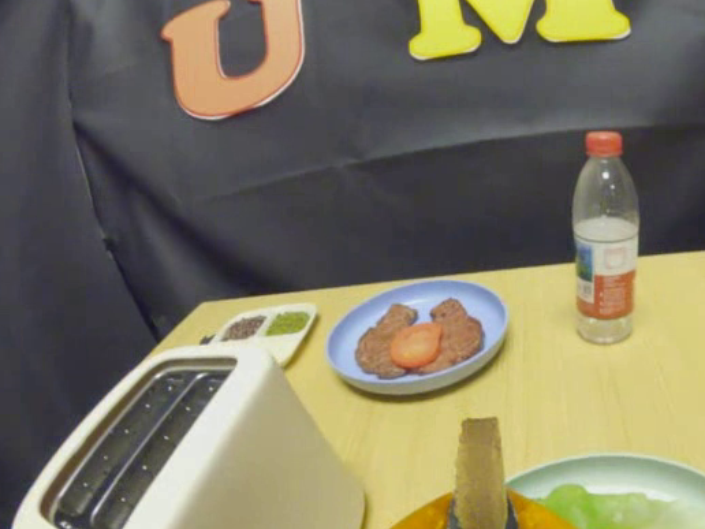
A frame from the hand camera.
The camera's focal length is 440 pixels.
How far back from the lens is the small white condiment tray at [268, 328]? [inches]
~24.0 in
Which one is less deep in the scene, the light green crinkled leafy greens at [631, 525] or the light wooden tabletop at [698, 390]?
the light green crinkled leafy greens
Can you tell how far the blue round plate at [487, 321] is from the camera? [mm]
~475 mm
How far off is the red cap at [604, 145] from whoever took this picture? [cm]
~32.7 cm
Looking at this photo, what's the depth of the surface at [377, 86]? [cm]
~69.5 cm
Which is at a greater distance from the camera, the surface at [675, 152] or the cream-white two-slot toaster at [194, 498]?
the surface at [675, 152]
